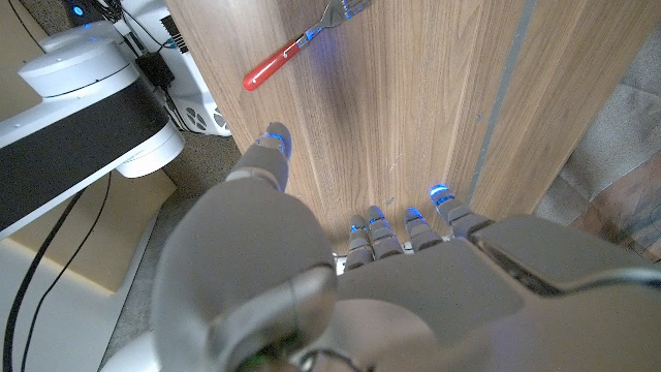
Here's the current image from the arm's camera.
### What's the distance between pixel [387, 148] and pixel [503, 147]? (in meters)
0.278m

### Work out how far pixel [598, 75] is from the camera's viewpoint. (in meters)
0.434m

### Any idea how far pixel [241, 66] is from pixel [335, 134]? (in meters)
0.167m

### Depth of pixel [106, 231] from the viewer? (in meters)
1.009m

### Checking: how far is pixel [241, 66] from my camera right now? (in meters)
0.302m

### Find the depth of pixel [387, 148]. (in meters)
0.438m

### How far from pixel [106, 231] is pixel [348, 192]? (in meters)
1.159m

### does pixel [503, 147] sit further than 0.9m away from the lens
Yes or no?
no

